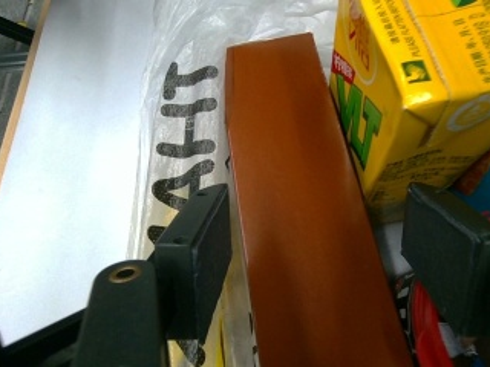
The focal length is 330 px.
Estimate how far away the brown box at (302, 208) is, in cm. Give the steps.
Physical size ~ 4.7 cm
Edge pixels: (240, 219), (362, 199)
Size in pixels = sqrt((362 - 240)**2 + (219 - 199)**2) = 124 px
Distance = focal length * physical size / size in pixels = 330 * 4.7 / 124 = 12.5 cm
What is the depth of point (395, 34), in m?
0.089
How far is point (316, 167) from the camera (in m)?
0.132
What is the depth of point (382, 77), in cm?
9.4
